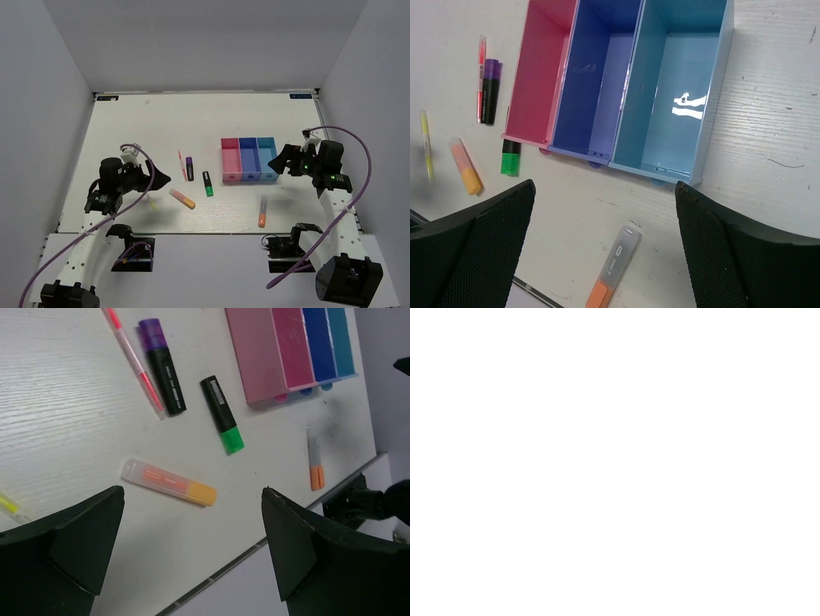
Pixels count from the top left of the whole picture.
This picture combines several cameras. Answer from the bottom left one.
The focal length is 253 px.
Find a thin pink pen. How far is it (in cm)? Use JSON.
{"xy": [134, 363], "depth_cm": 27.1}
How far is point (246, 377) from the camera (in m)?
0.365
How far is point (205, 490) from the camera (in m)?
0.304
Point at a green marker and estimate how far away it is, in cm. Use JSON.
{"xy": [222, 414], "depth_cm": 33.0}
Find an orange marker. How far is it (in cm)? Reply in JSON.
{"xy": [170, 483], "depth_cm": 28.3}
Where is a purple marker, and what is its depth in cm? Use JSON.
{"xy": [162, 366], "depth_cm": 27.8}
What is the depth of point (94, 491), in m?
0.244
